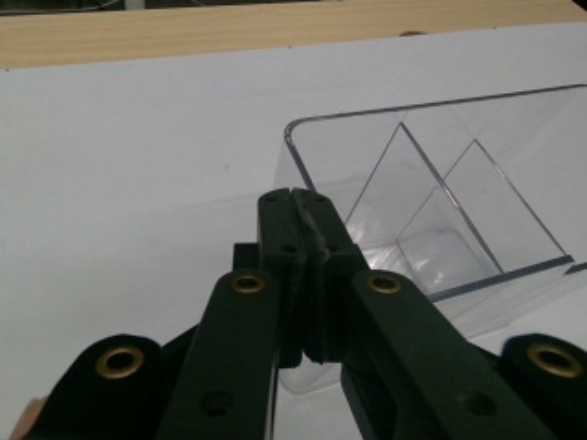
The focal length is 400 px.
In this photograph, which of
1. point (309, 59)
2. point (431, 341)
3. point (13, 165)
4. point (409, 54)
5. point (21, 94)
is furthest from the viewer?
point (409, 54)

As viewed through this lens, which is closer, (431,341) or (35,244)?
(431,341)

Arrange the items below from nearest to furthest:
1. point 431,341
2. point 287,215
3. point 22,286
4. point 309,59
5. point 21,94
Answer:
1. point 431,341
2. point 287,215
3. point 22,286
4. point 21,94
5. point 309,59

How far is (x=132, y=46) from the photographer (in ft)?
1.014

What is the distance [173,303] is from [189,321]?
1.2cm

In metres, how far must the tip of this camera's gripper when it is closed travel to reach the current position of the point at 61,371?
0.122

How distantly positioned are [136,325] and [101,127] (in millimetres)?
129

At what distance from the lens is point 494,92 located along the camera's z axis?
1.056 ft

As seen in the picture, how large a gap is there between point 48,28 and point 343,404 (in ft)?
1.138

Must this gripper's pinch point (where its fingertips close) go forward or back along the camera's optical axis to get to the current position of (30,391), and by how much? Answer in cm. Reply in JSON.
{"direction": "forward", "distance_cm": 3.8}

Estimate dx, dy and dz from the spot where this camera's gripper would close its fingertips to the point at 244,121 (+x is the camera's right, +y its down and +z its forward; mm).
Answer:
(-34, -71, 145)

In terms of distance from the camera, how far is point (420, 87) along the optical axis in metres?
0.308

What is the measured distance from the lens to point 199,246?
0.203m

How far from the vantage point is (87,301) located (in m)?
0.175

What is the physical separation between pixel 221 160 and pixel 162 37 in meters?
0.159

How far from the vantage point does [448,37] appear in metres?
0.357

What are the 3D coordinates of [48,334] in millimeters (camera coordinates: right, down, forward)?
(-107, 50, 165)

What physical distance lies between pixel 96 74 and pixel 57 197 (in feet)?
0.341

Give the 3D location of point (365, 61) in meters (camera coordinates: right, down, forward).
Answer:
(0.057, -0.125, 0.317)

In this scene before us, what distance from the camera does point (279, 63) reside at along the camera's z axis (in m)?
0.298

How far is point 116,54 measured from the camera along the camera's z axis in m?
0.301

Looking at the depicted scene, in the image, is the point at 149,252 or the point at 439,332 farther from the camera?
the point at 149,252

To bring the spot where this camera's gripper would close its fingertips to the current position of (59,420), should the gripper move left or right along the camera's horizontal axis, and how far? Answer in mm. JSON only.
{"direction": "left", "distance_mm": 32}

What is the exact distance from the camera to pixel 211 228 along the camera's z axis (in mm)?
210

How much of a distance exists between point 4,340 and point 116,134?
12.8 centimetres

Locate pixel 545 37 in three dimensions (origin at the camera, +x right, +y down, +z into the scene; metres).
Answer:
(0.234, -0.170, 0.386)

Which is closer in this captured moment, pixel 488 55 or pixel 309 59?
pixel 309 59
